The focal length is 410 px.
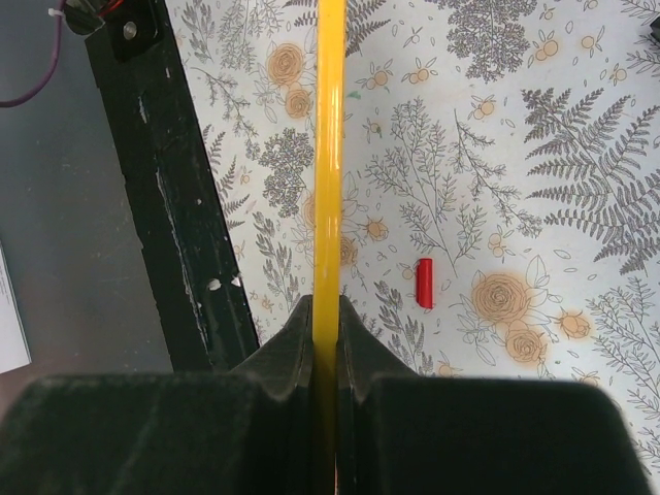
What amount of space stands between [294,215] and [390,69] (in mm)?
156

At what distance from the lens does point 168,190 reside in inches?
17.77

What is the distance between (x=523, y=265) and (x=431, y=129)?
0.439 feet

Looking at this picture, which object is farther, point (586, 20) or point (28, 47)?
point (28, 47)

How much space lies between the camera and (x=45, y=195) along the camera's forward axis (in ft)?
1.750

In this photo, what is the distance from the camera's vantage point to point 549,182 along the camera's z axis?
30.9 cm

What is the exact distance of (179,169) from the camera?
0.444 meters

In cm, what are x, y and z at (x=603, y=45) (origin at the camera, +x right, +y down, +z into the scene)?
(19.8, -15.0, 29.0)

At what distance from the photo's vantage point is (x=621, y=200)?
29.1cm

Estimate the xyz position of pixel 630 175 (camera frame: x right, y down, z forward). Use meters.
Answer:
(0.216, -0.055, 0.289)

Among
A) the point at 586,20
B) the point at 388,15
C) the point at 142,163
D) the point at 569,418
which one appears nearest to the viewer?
the point at 569,418

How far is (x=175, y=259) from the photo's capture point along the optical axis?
0.452 m

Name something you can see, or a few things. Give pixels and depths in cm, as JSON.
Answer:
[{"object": "red cap", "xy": [424, 284], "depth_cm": 34.2}]

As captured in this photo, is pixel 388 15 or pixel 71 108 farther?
pixel 71 108

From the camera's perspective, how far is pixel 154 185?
459 millimetres

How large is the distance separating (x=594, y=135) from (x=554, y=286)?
11.5 centimetres

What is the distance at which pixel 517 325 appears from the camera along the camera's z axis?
32.2 centimetres

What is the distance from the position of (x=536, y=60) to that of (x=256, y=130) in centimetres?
25.3
